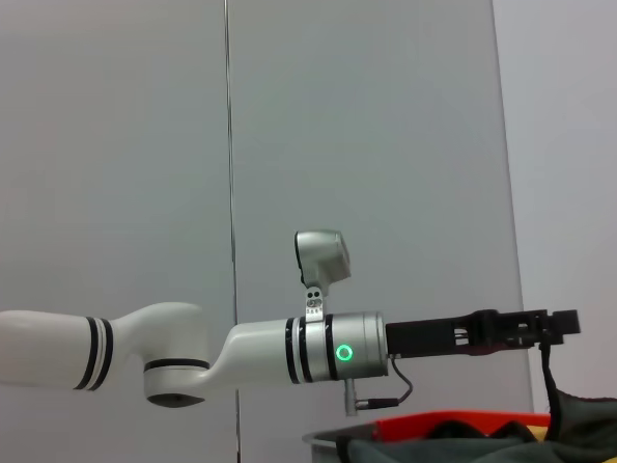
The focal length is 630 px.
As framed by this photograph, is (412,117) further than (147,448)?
Yes

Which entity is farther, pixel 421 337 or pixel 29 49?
pixel 29 49

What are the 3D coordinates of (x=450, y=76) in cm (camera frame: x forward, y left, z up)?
(88.7, -19.9, 21.7)

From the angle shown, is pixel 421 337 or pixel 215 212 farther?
pixel 215 212

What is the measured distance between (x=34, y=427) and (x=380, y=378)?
0.40 m

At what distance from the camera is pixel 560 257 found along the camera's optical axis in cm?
80.7

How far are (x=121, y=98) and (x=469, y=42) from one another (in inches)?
19.22

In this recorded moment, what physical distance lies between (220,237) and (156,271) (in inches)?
3.37

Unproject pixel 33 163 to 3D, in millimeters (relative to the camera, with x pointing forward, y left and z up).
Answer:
(715, 310, 77)

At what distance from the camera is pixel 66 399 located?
2.263 feet

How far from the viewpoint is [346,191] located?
81.6 cm

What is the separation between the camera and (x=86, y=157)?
0.73 meters

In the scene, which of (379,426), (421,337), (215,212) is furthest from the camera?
(215,212)

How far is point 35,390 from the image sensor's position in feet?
2.24

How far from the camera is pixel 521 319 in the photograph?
499 mm

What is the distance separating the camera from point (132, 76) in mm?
760

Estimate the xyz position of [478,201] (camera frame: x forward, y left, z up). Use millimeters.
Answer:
(871, -235, 41)

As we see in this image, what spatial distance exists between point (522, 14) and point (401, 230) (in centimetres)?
35.2

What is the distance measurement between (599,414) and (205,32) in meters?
0.61

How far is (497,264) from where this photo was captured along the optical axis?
2.840ft

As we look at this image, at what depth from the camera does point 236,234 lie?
767 mm

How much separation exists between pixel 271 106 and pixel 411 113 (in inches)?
7.72

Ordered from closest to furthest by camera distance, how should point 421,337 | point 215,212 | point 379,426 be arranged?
point 421,337 → point 379,426 → point 215,212
